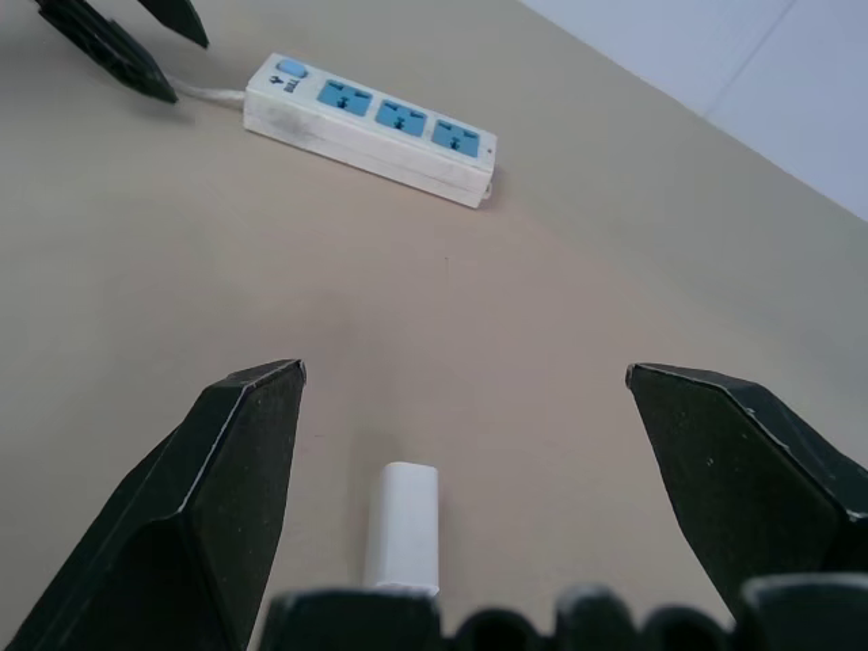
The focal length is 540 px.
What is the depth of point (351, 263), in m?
0.314
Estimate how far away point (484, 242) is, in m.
0.364
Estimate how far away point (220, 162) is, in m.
0.327
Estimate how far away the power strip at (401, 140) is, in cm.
33.5
